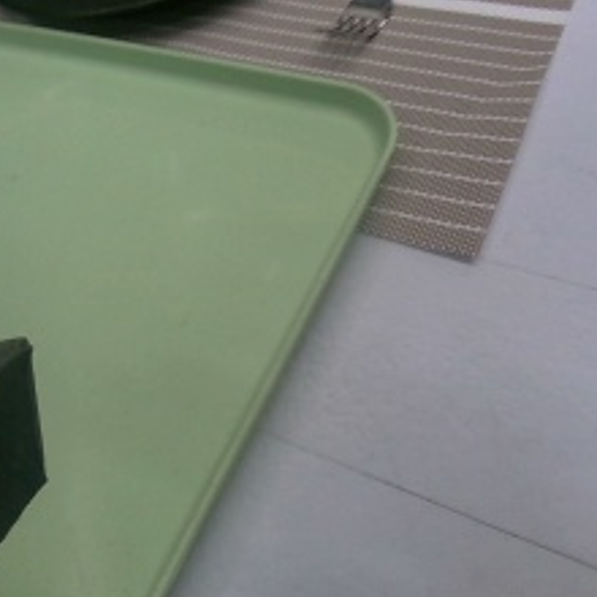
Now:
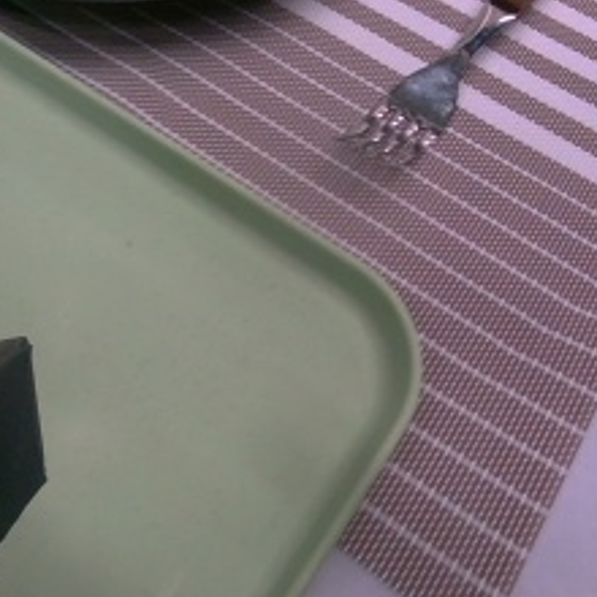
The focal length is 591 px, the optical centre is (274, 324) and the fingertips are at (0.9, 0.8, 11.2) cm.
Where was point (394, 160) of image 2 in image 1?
[360, 41]
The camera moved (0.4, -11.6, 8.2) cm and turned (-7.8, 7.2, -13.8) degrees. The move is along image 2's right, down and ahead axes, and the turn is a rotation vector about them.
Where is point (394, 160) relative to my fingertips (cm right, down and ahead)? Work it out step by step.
Same point in image 1: (360, 41)
Lens distortion: small
With the camera's turn undone = (360, 41) rotated by (7.8, -7.2, 13.8) degrees = (368, -36)
Disparity in y = -36 - 160 = -196 px
Pixels from centre = -36 - 324 = -360 px
Depth = (focal length * move down - pixels from centre * move ahead) / disparity = (591 * (-11.6) - (-360) * 8.2) / (-196) = (-6855.6 - (-2952)) / (-196) = -3903.6 / (-196) = 19.9 cm
Right of the camera = (x - centre x) * depth / focal length = (394 - 274) * 19.9 / 591 = 4.0 cm
Down from the camera = (y - centre y) * depth / focal length = (160 - 324) * 19.9 / 591 = -5.5 cm
From the fingertips = (right, down, depth) - fingertips = (4.0, -5.5, 19.9) - (0.9, 0.8, 11.2) = (3.1, -6.3, 8.7) cm
Between the fingers? no
